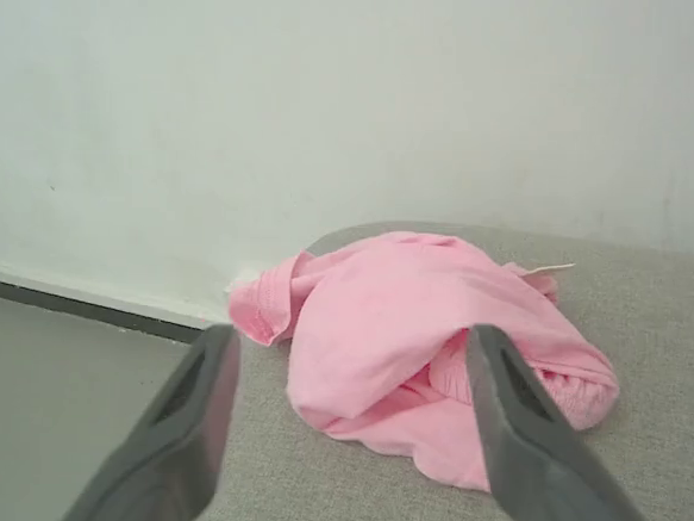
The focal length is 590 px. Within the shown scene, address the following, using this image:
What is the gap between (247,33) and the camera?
635 millimetres

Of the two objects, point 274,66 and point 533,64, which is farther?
point 274,66

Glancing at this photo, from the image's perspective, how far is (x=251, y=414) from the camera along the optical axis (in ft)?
1.126

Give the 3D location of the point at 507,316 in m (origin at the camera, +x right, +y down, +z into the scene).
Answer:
(0.072, 0.025, 0.262)

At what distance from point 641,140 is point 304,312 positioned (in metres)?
0.376

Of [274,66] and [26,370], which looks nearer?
[274,66]

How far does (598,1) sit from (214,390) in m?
0.513

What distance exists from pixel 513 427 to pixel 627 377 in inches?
11.04

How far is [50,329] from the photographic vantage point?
1085mm

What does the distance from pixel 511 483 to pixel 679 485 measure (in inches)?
9.17

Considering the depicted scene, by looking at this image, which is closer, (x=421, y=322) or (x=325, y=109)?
(x=421, y=322)

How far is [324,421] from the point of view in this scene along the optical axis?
30.0 cm

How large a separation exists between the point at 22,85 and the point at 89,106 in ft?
0.369

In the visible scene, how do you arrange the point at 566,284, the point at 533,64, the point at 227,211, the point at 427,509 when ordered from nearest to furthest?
the point at 427,509 < the point at 566,284 < the point at 533,64 < the point at 227,211

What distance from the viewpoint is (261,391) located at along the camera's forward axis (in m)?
0.358

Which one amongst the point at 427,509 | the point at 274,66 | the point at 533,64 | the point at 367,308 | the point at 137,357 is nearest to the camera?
the point at 427,509

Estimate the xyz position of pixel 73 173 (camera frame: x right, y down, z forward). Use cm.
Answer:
(-39.8, -12.6, 87.1)

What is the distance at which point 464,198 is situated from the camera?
63.9 cm

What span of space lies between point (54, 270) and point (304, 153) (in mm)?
593

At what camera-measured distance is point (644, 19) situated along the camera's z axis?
47.5 centimetres

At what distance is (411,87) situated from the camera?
0.592 m

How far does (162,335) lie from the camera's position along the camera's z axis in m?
1.024

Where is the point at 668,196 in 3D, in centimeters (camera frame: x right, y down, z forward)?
(30.6, -6.1, 54.7)
